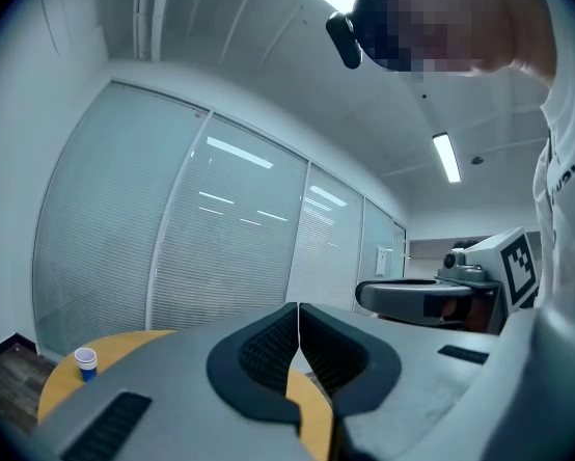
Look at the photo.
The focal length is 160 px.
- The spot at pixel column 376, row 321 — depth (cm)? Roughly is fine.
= 7
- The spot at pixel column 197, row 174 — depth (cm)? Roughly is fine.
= 110
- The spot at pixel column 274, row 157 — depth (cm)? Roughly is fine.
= 146
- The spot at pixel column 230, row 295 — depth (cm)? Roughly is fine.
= 117
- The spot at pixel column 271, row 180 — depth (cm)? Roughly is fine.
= 143
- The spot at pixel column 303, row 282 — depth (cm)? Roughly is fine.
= 153
